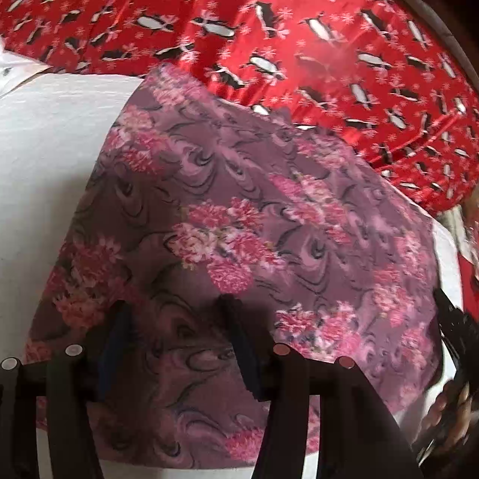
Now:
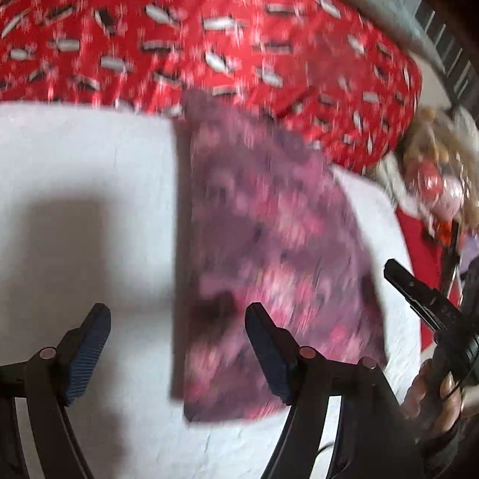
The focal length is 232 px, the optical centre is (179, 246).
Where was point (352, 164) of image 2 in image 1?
[432, 206]
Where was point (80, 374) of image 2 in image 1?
on the gripper
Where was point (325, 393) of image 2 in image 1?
on the gripper
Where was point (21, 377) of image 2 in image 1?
on the gripper
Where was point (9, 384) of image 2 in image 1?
on the gripper
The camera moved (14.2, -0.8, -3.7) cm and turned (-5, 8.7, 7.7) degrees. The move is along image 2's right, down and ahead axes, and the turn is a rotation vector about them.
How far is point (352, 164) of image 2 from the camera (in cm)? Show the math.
In image 1: (432, 206)
Lens distortion: too large to triangulate
Estimated depth ~ 38.7 cm
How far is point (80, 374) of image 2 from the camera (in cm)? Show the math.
In image 1: it moves with the camera, so can't triangulate
Estimated depth ~ 6.9 cm
